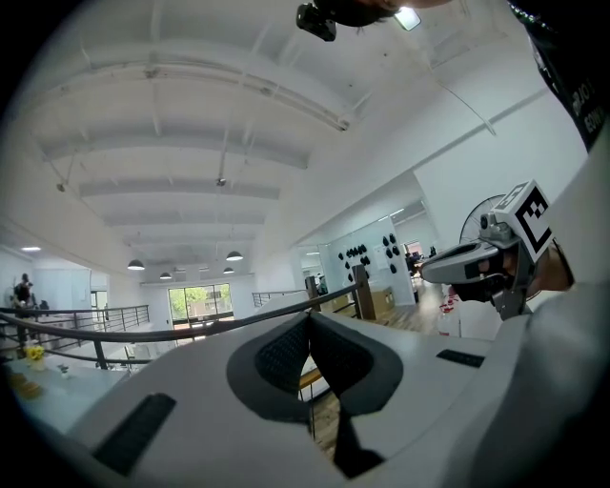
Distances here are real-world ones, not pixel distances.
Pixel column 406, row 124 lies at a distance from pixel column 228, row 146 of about 265cm.
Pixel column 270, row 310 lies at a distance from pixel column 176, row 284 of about 505cm.
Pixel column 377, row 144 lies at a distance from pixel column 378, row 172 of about 42cm.
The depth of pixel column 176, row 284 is 457cm.
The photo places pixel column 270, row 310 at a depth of 250cm.
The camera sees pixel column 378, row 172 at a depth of 166cm.
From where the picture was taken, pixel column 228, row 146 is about 200cm away.
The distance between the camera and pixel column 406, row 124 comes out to 122cm.
